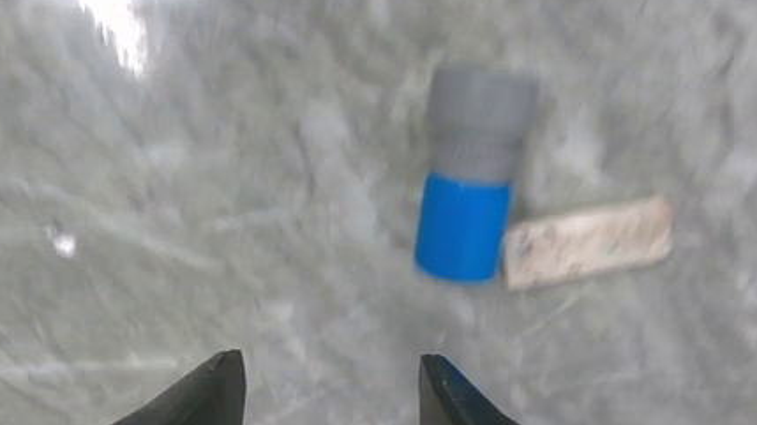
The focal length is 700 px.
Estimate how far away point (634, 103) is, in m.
0.226
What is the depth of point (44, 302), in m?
0.250
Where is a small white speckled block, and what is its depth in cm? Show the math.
Pixel: (583, 242)
Edge pixels: (505, 259), (671, 226)
Span in the image = sqrt((671 - 505)**2 + (259 - 226)**2) = 169 px
Physical span ~ 5.5 cm
Depth = focal length * physical span / span in the image = 700 * 5.5 / 169 = 22.8 cm
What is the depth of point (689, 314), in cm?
24.4
